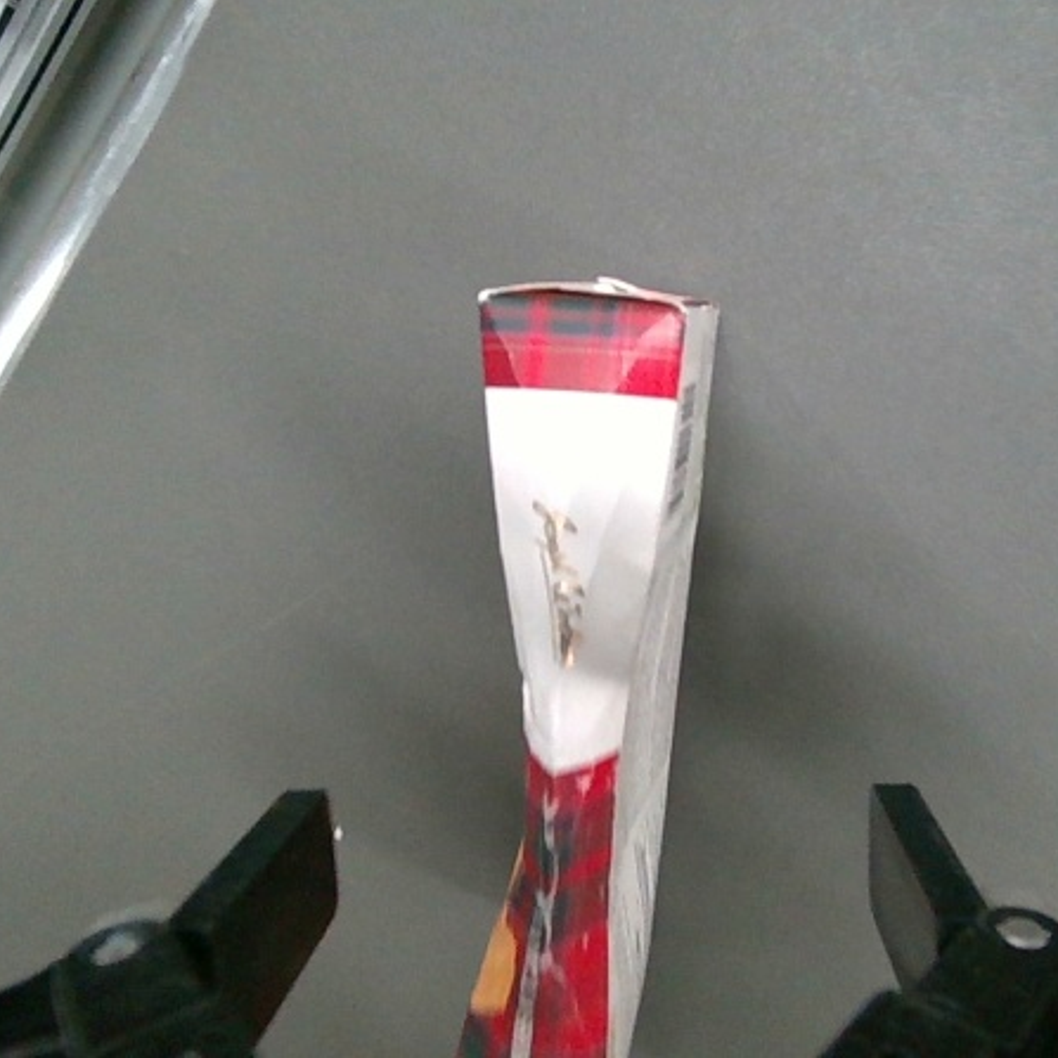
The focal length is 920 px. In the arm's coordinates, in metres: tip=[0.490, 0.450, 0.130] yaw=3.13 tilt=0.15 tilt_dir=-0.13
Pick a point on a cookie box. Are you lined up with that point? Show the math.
Cookie box: at (592, 659)
Going straight down, the gripper lands at: (623, 736)
Offset right in the image: about -0.005 m
Offset up in the image: about 0.018 m
Image right, in the arm's axes = (cos(yaw), sin(yaw)) = (cos(3.13), sin(3.13)) = (-1.000, 0.012)
Image up, in the arm's axes = (-sin(yaw), cos(yaw)) = (-0.012, -1.000)
Move = offset right * image right + offset up * image up = -0.005 * (-1.000, 0.012) + 0.018 * (-0.012, -1.000) = (0.005, -0.018) m
Goal = tip + move = (0.490, 0.450) + (0.005, -0.018) = (0.495, 0.432) m
Length of the move = sqrt(0.005^2 + (-0.018)^2) = 0.019 m
Lined up (within 0.02 m)? 0.019 < 0.02, so yes
